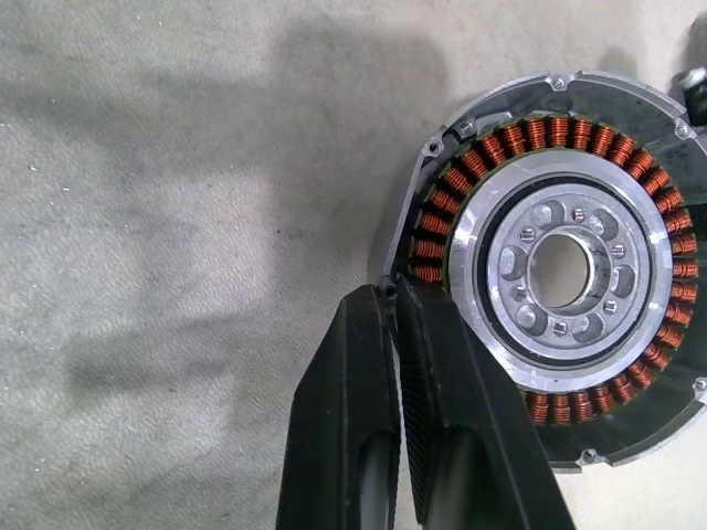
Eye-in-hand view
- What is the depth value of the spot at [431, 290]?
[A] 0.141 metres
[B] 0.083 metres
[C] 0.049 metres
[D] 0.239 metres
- [B] 0.083 metres
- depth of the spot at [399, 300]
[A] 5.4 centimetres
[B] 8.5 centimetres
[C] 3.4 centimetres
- [B] 8.5 centimetres
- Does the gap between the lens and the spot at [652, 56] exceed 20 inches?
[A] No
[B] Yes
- [A] No
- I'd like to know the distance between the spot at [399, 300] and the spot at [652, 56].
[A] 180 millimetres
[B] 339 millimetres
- [A] 180 millimetres
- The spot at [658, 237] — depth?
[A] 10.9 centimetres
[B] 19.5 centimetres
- [A] 10.9 centimetres
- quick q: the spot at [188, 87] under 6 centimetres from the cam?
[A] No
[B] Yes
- [A] No
